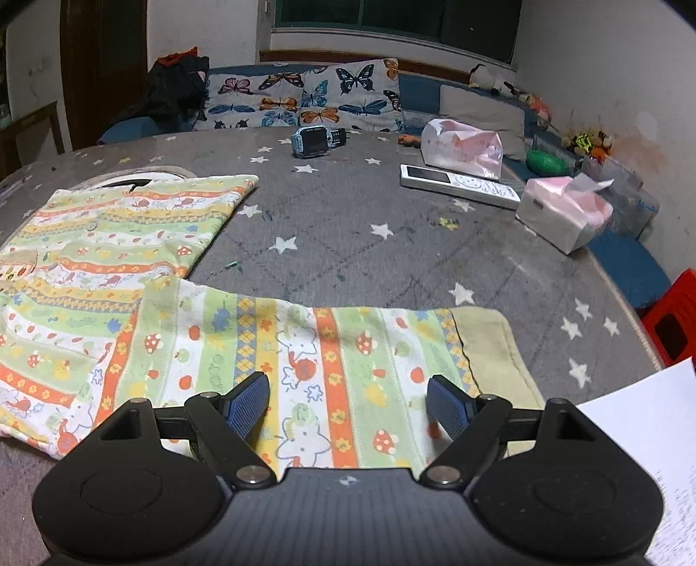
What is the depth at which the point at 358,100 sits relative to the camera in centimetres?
160.0

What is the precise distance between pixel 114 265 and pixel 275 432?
8.21 inches

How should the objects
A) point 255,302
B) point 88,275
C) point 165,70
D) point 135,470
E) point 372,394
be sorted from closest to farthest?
point 135,470 → point 372,394 → point 255,302 → point 88,275 → point 165,70

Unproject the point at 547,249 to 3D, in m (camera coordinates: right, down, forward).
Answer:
(0.222, -0.058, 0.309)

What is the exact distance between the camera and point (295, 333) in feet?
0.62

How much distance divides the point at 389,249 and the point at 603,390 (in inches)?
8.34

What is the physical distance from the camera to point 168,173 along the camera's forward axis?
0.37 m

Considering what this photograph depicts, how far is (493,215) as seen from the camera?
1.140 ft

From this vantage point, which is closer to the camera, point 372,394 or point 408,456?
point 408,456

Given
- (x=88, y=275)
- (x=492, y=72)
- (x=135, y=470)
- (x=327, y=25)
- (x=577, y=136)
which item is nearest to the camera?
(x=135, y=470)

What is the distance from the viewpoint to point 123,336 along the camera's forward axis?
16.6cm

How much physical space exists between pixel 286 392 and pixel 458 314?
0.12m

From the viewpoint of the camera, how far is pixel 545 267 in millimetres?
282

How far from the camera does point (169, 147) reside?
0.44 meters

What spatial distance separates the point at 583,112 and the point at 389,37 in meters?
1.52

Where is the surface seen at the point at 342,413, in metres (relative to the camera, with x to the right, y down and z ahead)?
(-0.003, 0.057, 0.159)

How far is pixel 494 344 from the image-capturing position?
196 millimetres

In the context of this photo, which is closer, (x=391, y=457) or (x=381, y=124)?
(x=391, y=457)

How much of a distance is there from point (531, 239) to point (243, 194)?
316 millimetres

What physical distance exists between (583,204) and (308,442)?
364mm

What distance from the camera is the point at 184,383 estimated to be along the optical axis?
0.16 m

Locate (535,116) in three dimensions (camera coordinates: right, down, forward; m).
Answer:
(1.303, -1.288, 1.696)

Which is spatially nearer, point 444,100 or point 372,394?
point 372,394
